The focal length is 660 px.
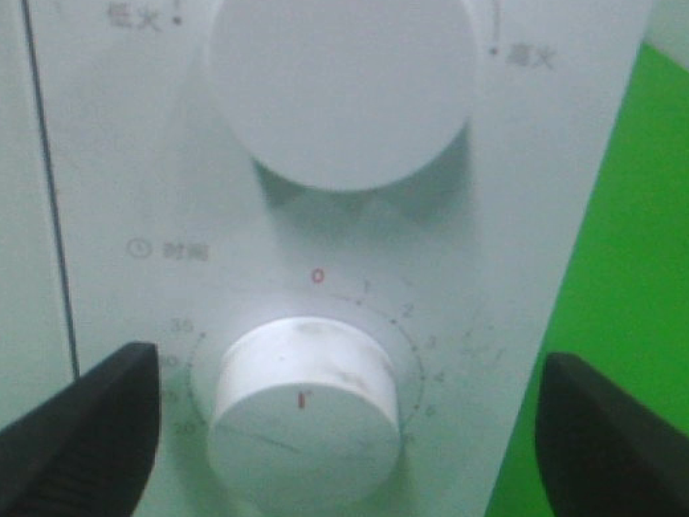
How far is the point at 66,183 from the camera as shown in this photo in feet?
0.361

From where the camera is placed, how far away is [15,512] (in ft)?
0.222

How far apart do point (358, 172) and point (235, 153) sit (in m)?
0.025

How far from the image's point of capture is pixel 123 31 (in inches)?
3.83

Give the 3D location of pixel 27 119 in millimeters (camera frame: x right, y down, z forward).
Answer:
(-49, -22, 104)

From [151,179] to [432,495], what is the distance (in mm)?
100

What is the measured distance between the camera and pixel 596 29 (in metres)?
0.101

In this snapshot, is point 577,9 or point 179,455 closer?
point 577,9

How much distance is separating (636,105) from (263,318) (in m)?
0.580

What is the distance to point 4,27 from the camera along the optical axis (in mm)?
96

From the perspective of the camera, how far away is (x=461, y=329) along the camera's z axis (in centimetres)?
13.2

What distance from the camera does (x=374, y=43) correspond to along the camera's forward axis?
0.085 m

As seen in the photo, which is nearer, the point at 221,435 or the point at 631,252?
the point at 221,435

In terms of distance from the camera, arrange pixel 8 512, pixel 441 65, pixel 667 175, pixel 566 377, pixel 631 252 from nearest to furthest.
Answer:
pixel 8 512, pixel 441 65, pixel 566 377, pixel 631 252, pixel 667 175

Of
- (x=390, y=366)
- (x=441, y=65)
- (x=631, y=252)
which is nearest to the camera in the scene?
(x=441, y=65)

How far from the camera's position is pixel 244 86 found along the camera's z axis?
0.286ft

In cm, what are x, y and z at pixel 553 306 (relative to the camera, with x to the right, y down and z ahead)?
(4.1, 1.0, 13.1)

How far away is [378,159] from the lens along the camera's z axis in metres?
0.094

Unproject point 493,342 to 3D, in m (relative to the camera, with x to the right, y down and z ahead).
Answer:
(0.030, 0.017, 0.135)

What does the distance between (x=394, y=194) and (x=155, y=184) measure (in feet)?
0.132

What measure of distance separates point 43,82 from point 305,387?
6.5 cm

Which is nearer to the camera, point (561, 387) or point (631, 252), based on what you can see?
point (561, 387)
